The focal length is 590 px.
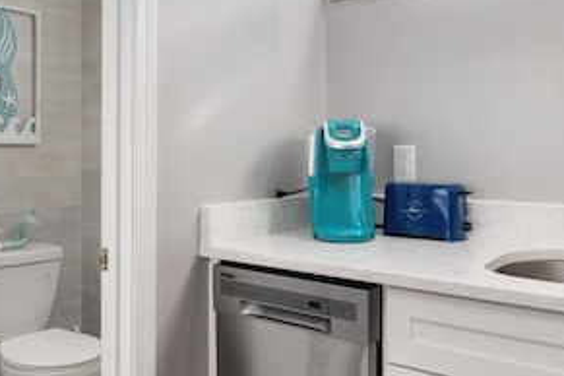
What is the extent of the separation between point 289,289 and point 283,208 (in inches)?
18.6

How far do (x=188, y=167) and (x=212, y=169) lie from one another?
9cm

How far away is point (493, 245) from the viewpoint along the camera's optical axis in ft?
5.61

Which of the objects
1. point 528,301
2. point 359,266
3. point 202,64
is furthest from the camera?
point 202,64

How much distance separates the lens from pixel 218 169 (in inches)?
66.2

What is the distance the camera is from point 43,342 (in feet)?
7.71

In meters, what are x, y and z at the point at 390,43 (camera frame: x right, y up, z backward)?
(0.36, 0.48, -1.96)

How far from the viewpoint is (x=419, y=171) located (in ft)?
6.31

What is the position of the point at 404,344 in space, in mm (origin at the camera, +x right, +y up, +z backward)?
(262, -335, -1312)

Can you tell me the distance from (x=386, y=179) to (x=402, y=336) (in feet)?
2.56

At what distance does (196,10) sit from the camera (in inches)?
63.0

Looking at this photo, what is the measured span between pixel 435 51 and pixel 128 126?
1.01 meters

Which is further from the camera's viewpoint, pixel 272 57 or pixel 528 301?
pixel 272 57

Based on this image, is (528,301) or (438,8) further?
(438,8)

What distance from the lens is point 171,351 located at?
1.56 m

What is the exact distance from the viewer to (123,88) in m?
1.44

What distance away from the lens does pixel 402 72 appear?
194 cm

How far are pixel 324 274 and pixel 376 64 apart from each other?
892mm

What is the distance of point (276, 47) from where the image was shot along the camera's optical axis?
1896mm

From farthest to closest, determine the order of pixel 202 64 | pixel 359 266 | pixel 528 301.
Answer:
pixel 202 64
pixel 359 266
pixel 528 301

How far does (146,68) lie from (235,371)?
81 cm

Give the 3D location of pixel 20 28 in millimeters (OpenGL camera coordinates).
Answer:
(-1293, 790, -2793)

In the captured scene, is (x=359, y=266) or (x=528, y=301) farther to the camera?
(x=359, y=266)
